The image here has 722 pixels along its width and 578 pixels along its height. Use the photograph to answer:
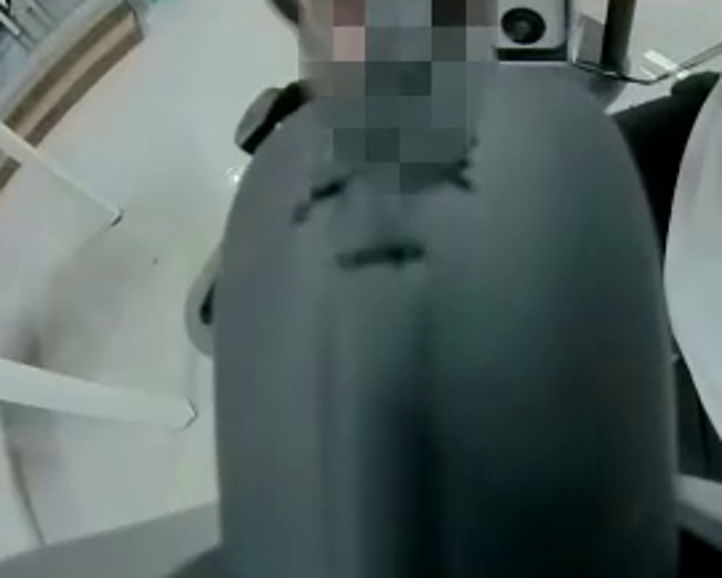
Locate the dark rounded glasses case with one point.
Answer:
(443,390)

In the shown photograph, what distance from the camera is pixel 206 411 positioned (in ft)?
3.21

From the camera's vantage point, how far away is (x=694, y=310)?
0.22m

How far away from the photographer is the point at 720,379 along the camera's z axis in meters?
0.20

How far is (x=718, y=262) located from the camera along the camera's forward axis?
0.631 feet

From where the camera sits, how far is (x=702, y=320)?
0.21 m
